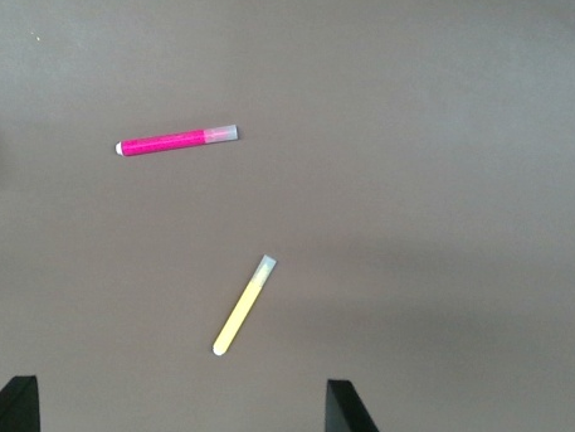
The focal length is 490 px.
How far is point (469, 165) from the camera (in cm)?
53.9
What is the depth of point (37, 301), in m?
0.577
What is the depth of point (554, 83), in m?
0.521
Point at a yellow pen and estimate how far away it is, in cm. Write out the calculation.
Location: (243, 306)
Endpoints: (216, 354), (271, 257)
Size in pixels = √((271 − 216)² + (354 − 257)²) = 112 px
Actual size ≈ 13.4 cm
Depth = focal length × actual size ÷ size in pixels = 490 × 13.4 ÷ 112 = 58.6 cm
